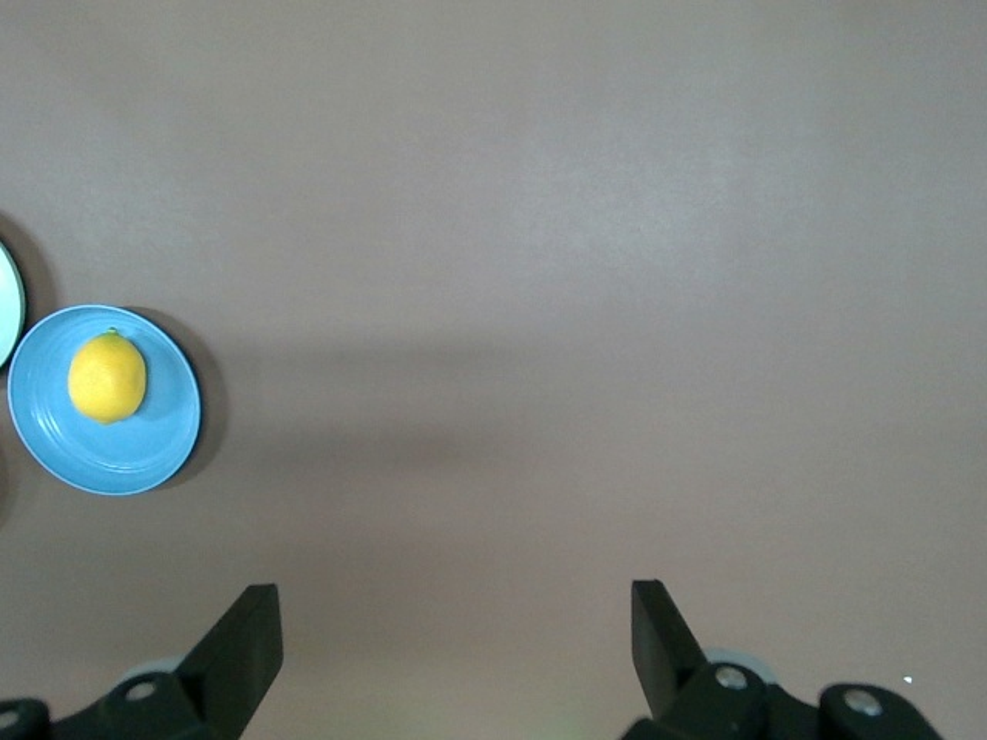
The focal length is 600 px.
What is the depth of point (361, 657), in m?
0.667
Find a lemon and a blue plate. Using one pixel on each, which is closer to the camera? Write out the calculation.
Lemon: at (108, 373), depth ≈ 56.3 cm
Blue plate: at (121, 458), depth ≈ 62.5 cm
Comparison: 56.3 < 62.5
Closer: lemon
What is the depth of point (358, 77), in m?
0.560
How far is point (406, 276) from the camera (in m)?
0.591
